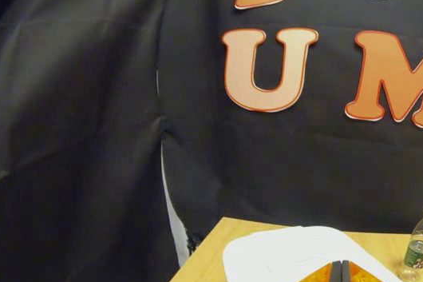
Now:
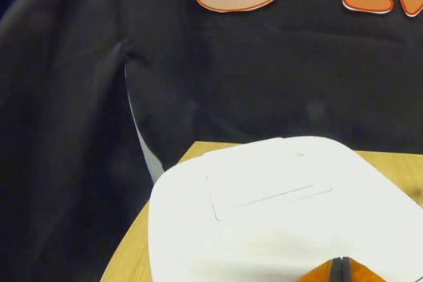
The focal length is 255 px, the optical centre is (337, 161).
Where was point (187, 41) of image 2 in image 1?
[218, 130]
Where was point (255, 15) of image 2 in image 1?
[276, 116]
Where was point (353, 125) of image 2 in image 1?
[352, 209]
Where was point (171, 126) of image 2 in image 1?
[199, 199]
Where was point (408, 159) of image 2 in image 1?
[396, 237]
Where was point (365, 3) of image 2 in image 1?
[363, 112]
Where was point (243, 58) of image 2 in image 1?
[265, 151]
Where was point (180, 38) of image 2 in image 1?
[212, 126]
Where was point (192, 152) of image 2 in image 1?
[218, 229]
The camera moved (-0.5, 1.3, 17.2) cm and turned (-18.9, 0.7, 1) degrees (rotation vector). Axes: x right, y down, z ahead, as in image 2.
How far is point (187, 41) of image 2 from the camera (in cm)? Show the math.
In image 1: (218, 130)
Lens distortion: too large to triangulate
Depth ≈ 56.5 cm
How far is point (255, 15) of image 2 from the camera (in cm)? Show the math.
In image 1: (276, 116)
Lens distortion: too large to triangulate
Depth ≈ 51.8 cm
